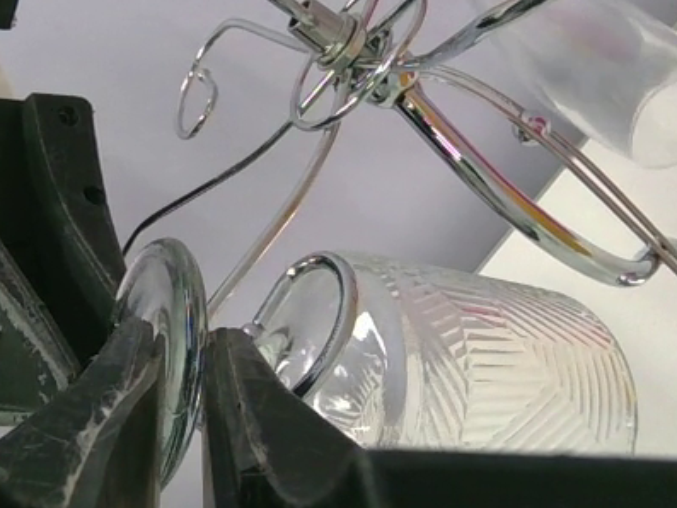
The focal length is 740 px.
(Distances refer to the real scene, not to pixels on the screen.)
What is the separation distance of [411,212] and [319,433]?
1.900 ft

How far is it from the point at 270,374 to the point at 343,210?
53.3 centimetres

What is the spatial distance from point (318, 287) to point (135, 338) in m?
0.054

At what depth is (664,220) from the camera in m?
0.520

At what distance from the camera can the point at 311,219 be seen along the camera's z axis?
2.079 feet

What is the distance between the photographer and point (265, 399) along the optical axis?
98mm

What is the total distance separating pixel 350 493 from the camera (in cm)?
3.8

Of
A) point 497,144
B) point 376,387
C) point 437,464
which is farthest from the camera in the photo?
point 497,144

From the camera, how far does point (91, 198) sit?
0.214m

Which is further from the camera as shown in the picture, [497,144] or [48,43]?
[497,144]

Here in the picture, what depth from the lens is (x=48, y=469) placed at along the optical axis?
69 millimetres

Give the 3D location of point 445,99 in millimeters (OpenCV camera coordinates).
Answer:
(84, -126, 626)

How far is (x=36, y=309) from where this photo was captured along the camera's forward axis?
166 mm

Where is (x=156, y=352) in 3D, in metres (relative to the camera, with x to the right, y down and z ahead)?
(-0.030, 0.016, 0.118)

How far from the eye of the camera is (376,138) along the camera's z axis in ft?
2.033

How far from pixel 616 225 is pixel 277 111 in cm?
25.6

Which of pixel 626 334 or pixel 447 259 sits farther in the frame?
pixel 447 259

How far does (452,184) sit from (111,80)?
0.303m

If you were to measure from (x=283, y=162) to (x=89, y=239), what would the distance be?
41.3cm

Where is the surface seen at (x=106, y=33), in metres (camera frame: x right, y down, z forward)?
(-0.168, -0.161, 0.511)

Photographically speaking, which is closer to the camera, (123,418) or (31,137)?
(123,418)

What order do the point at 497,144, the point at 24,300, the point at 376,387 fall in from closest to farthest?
1. the point at 376,387
2. the point at 24,300
3. the point at 497,144

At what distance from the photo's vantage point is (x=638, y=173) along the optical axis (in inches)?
21.76
